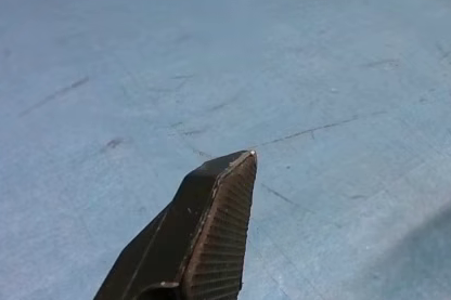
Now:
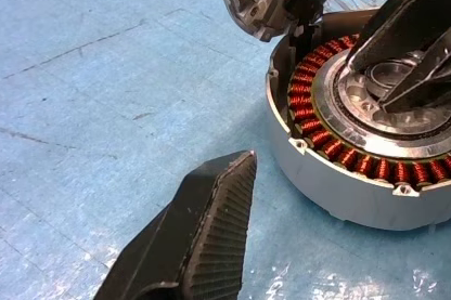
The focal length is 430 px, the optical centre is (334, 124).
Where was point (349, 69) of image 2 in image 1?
out of view
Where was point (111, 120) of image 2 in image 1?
[335, 195]
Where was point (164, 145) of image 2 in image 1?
[373, 225]
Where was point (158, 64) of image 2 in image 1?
[368, 156]
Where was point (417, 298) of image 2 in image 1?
out of view
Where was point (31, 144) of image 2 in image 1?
[281, 201]
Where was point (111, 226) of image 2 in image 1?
[337, 281]
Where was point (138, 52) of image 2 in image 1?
[353, 143]
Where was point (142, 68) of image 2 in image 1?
[356, 157]
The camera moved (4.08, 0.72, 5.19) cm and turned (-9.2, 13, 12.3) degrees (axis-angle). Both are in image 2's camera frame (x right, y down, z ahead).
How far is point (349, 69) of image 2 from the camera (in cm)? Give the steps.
Same point in image 1: out of view, so can't triangulate
Estimated depth ≈ 15.3 cm
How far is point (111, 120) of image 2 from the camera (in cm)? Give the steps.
Same point in image 1: (335, 195)
Lens distortion: small
With the camera's turn undone = (335, 195) rotated by (9.2, -13, -12.3) degrees = (245, 135)
Disparity in x = 245 − 111 = 134 px
Pixels from centre = 245 − 334 = -89 px
Depth = (focal length × move right − pixels from centre × move ahead) / disparity = (430 × 4.08 − (-89) × 5.19) / 134 = (1754.4 − (-461.91)) / 134 = 2216.31 / 134 = 16.5 cm
